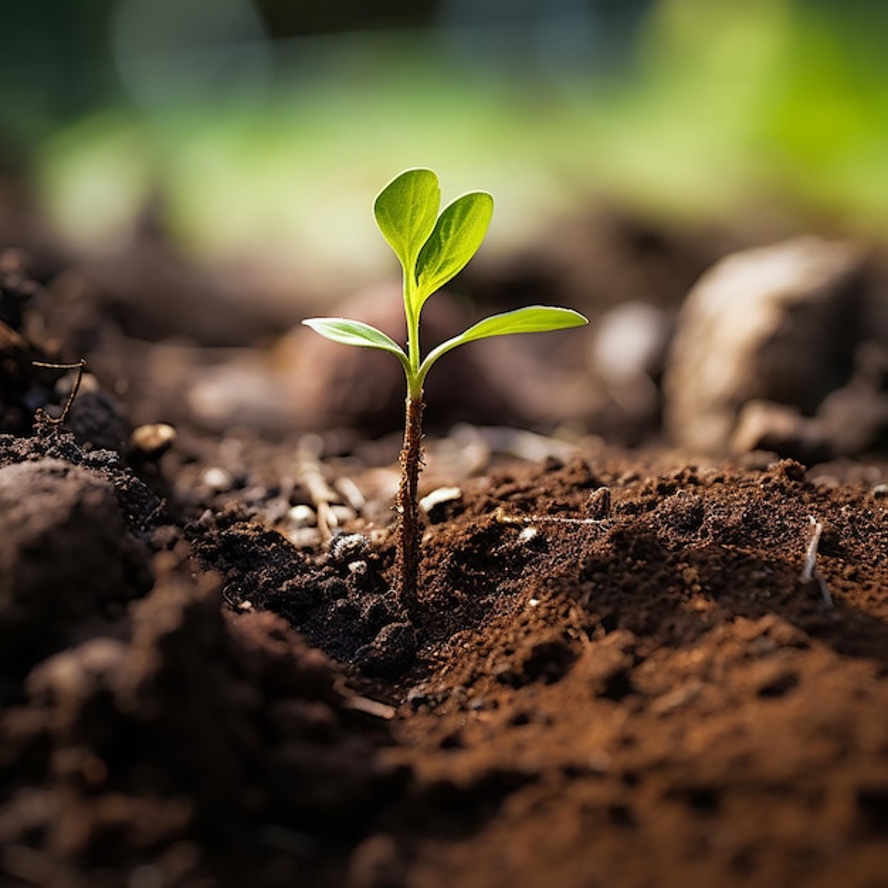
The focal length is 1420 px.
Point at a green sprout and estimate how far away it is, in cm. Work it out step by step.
Pixel: (426, 275)
Opposite edges: (409, 612), (434, 173)
Size in pixels = √((434 - 409)² + (612 - 173)²) = 440 px
True size ≈ 8.0 cm
Depth = focal length × true size / size in pixels = 1420 × 8.0 / 440 = 25.8 cm
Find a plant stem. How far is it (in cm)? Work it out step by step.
Pixel: (410, 504)
Opposite edges: (407, 612), (413, 399)
Size in pixels = √((413 - 407)² + (612 - 399)²) = 213 px
True size ≈ 4.0 cm
Depth = focal length × true size / size in pixels = 1420 × 4.0 / 213 = 26.7 cm
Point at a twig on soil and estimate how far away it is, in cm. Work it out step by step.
Pixel: (812, 563)
Opposite edges: (809, 515), (826, 606)
Size in pixels = √((826 - 809)² + (606 - 515)²) = 93 px
True size ≈ 1.6 cm
Depth = focal length × true size / size in pixels = 1420 × 1.6 / 93 = 24.4 cm
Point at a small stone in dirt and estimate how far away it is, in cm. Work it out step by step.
Pixel: (761, 336)
Opposite edges: (667, 424), (854, 248)
Size in pixels = √((854 - 667)² + (424 - 248)²) = 257 px
True size ≈ 8.1 cm
Depth = focal length × true size / size in pixels = 1420 × 8.1 / 257 = 44.8 cm
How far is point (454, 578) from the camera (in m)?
0.274
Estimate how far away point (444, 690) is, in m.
0.248
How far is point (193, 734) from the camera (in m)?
0.206
